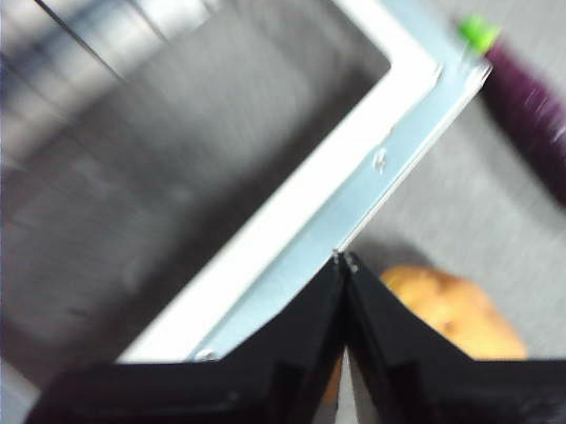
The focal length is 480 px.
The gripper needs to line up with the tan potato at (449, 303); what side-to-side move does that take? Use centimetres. 5.1 to the right
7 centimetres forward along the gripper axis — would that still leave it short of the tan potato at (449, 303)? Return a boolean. true
